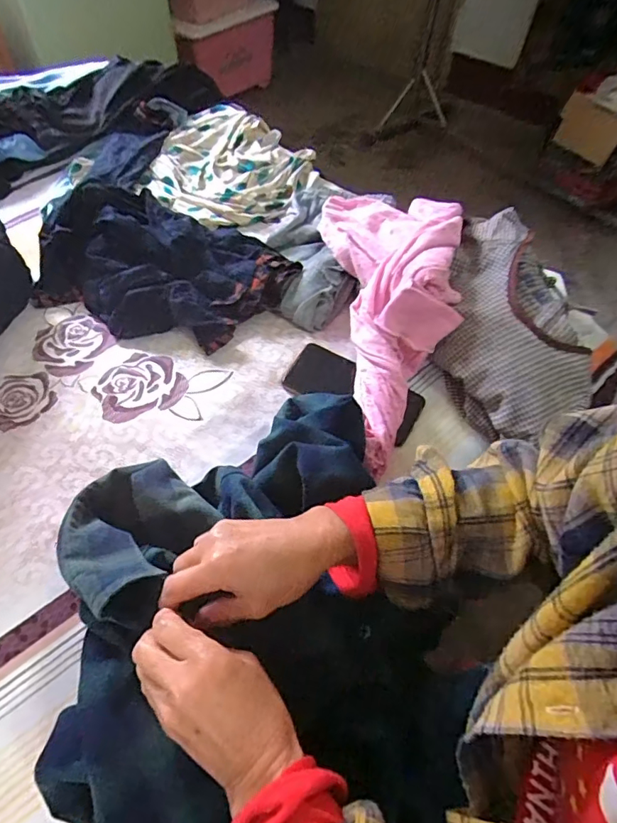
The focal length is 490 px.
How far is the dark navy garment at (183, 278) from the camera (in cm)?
72.0
